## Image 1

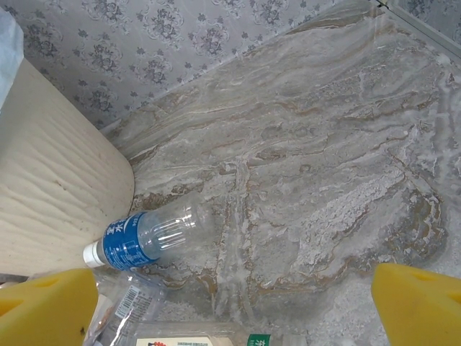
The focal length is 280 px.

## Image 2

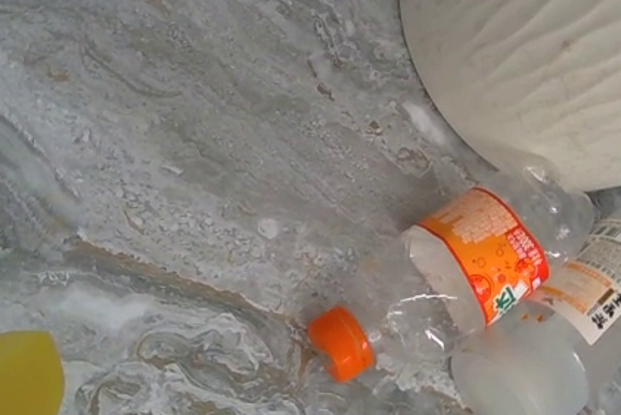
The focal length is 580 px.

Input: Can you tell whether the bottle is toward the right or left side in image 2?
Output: Right.
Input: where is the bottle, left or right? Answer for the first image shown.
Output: Left.
